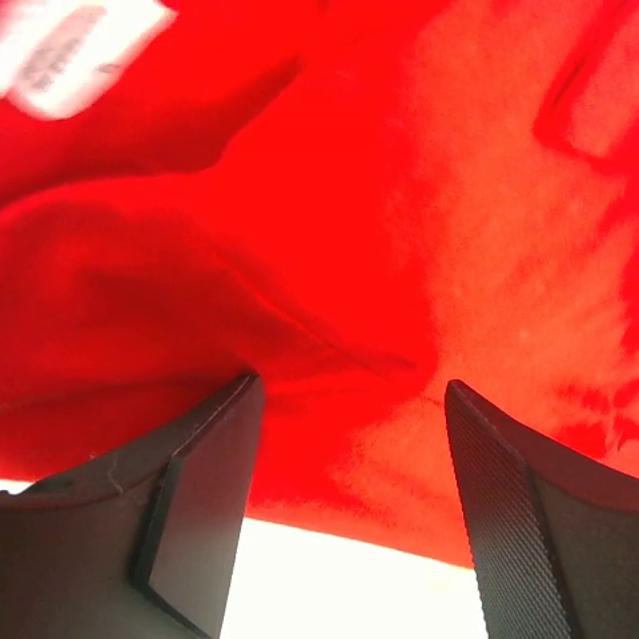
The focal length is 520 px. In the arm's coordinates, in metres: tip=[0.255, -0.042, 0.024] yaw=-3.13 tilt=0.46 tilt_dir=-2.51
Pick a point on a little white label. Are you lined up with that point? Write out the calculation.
Little white label: pixel (51, 56)
Where the gripper would land: (341, 375)
Gap right in the picture ≈ -0.052 m
Gap up in the picture ≈ 0.088 m
Picture right, in the arm's axes = (cos(yaw), sin(yaw)) = (cos(-3.13), sin(-3.13)) = (-1.000, -0.012)
Picture up, in the arm's axes = (-sin(yaw), cos(yaw)) = (0.012, -1.000)
Move = gap right × picture right + gap up × picture up = -0.052 × (-1.000, -0.012) + 0.088 × (0.012, -1.000) = (0.053, -0.087) m
Goal = tip + move = (0.255, -0.042) + (0.053, -0.087) = (0.308, -0.129) m
Distance to move = √(0.053² + (-0.087)²) = 0.102 m
Lined up (within 0.02 m)? 0.102 ≥ 0.02, so no
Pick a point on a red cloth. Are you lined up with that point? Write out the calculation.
Red cloth: pixel (361, 203)
Where the gripper would land: (341, 375)
Gap right in the picture ≈ 0.007 m
Gap up in the picture ≈ 0.051 m
Picture right, in the arm's axes = (cos(yaw), sin(yaw)) = (cos(-3.13), sin(-3.13)) = (-1.000, -0.012)
Picture up, in the arm's axes = (-sin(yaw), cos(yaw)) = (0.012, -1.000)
Move = gap right × picture right + gap up × picture up = 0.007 × (-1.000, -0.012) + 0.051 × (0.012, -1.000) = (-0.006, -0.051) m
Goal = tip + move = (0.255, -0.042) + (-0.006, -0.051) = (0.249, -0.093) m
Distance to move = √((-0.006)² + (-0.051)²) = 0.051 m
Lined up (within 0.02 m)? 0.051 ≥ 0.02, so no
